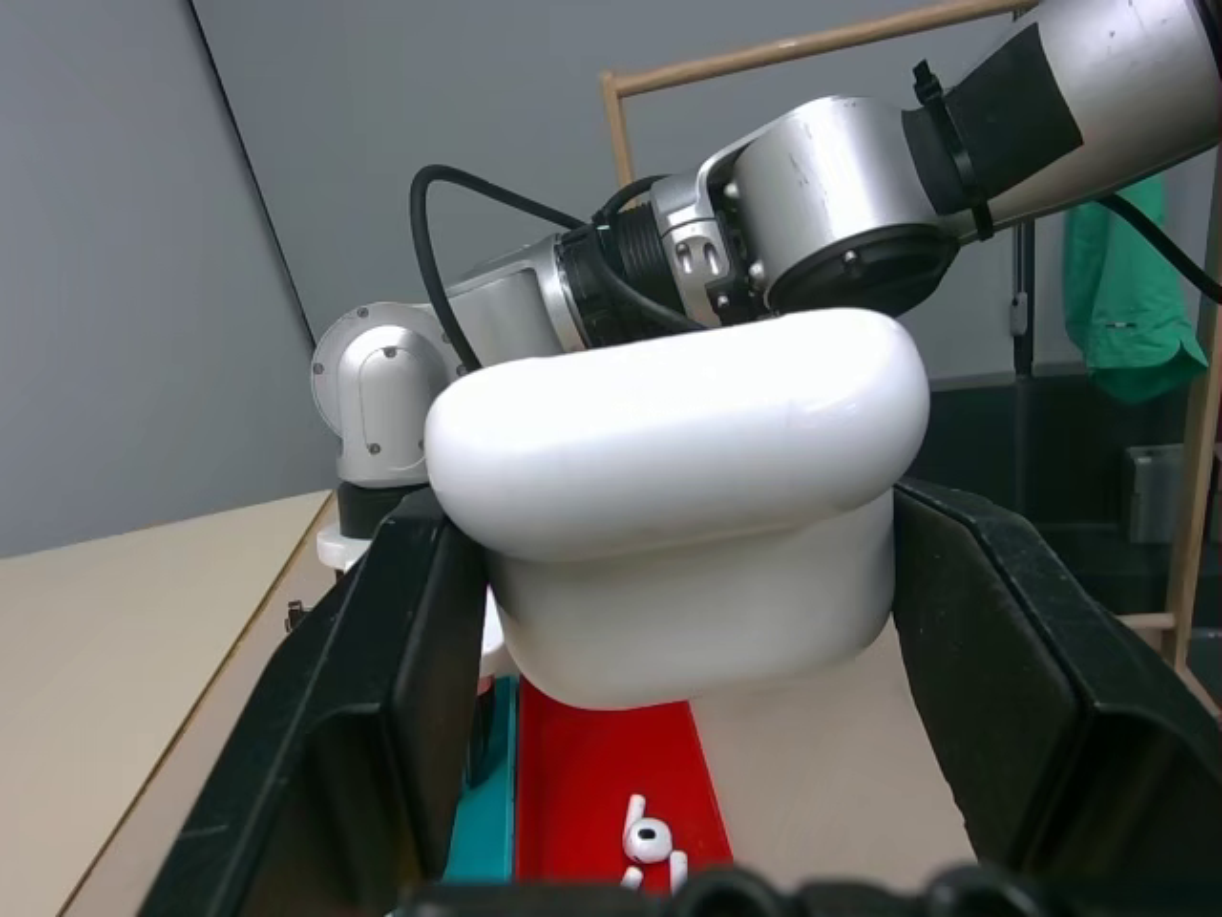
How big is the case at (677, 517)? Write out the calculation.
Actual span: about 4.4 cm
Edge pixels: (485, 549), (896, 482)
Span in pixels = sqrt((896 - 485)^2 + (549 - 482)^2) = 416 px
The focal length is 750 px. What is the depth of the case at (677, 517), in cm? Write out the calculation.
Depth = focal length * actual span / span in pixels = 750 * 4.4 / 416 = 7.9 cm
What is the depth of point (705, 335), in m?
0.08
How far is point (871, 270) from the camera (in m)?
0.24
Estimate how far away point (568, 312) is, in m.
0.28
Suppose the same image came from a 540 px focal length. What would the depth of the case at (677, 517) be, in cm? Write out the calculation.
Depth = focal length * actual span / span in pixels = 540 * 4.4 / 416 = 5.7 cm
